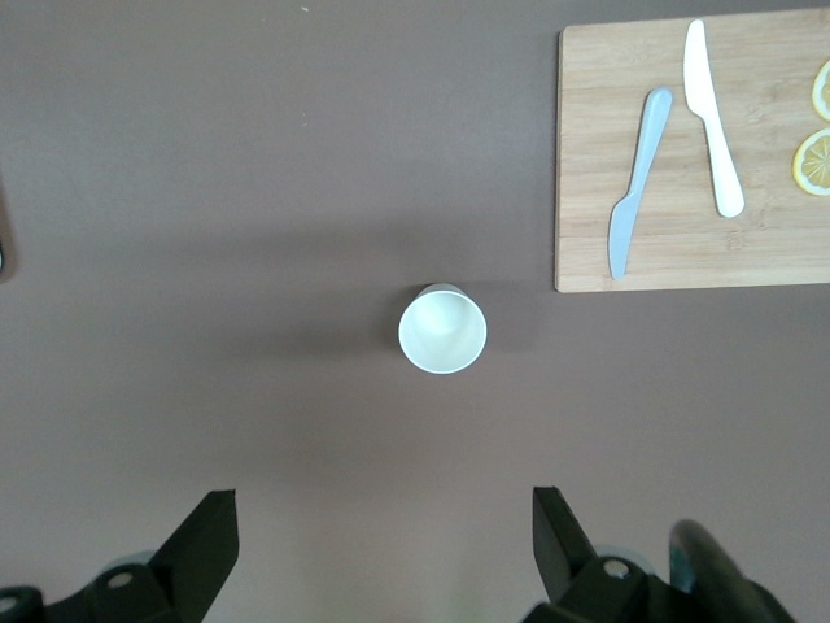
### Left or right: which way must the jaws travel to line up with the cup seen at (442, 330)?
Right

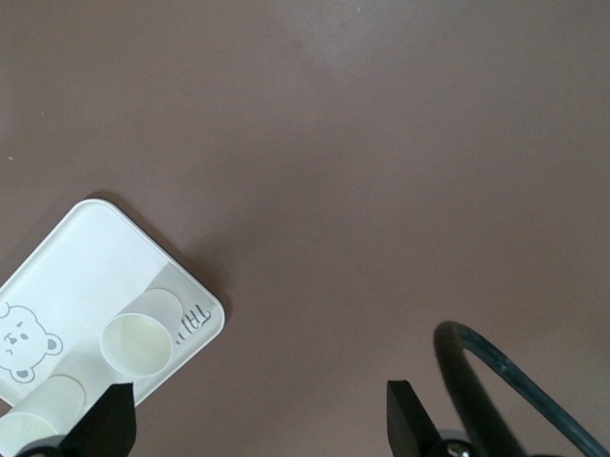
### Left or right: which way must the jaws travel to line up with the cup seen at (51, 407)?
Left

